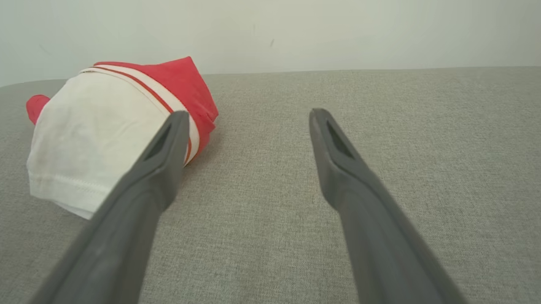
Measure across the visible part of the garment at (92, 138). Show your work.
Real size ≈ 15.4 cm
Edges: (28, 175), (201, 78)
Apparent size = √((201 − 28)² + (175 − 78)²) = 198 px
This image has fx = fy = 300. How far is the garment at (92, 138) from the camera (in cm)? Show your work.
Distance = focal length × real size / apparent size = 300 × 15.4 / 198 = 23.3 cm
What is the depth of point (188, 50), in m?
0.677
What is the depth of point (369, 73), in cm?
42.9
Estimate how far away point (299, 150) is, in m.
0.281
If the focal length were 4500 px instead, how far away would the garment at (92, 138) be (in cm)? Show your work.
Distance = focal length × real size / apparent size = 4500 × 15.4 / 198 = 350.0 cm
